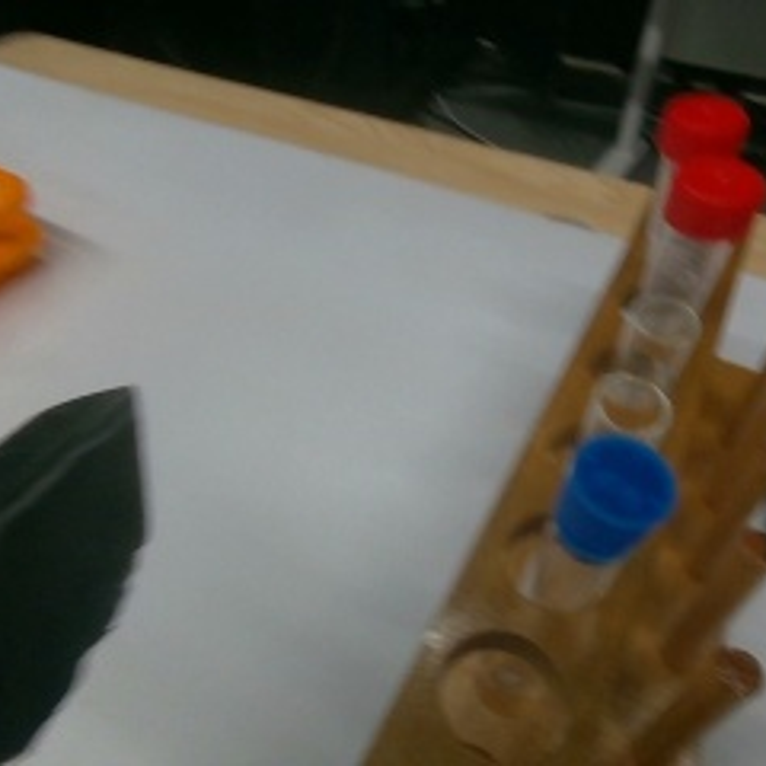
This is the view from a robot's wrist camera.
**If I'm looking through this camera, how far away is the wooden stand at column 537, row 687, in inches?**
I'd estimate 4.9 inches.

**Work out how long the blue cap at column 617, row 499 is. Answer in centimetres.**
That's around 2.0 centimetres.

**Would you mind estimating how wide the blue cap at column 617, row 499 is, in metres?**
Something like 0.014 metres.

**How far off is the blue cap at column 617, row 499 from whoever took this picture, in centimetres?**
Approximately 10.7 centimetres.

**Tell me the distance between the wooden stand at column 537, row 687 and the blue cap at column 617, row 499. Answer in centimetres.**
My estimate is 4.1 centimetres.

